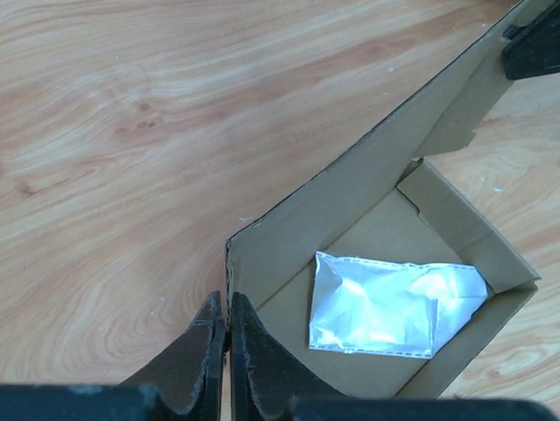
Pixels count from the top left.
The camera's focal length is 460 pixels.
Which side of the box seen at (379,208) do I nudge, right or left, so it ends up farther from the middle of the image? left
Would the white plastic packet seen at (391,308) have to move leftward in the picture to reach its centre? yes
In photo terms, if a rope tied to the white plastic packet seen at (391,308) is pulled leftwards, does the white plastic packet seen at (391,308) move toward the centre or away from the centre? toward the centre
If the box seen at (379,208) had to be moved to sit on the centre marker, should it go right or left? left
